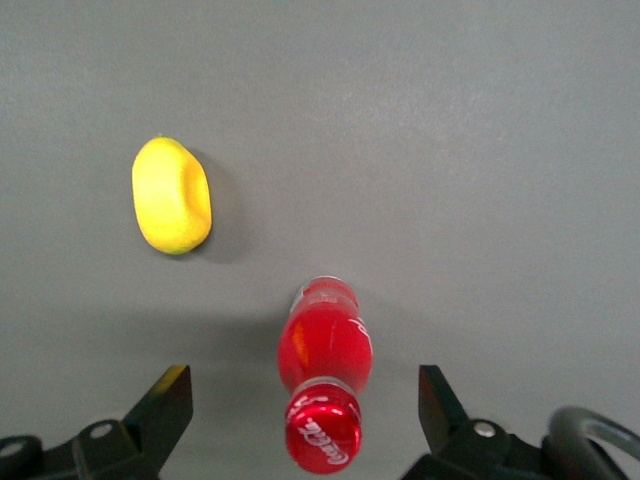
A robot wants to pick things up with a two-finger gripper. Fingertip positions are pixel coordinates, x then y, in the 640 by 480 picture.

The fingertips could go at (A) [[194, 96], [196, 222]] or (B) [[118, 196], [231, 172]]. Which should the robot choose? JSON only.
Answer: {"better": "B", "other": "finger_hits_object"}

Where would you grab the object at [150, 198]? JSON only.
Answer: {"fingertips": [[176, 133], [176, 258]]}

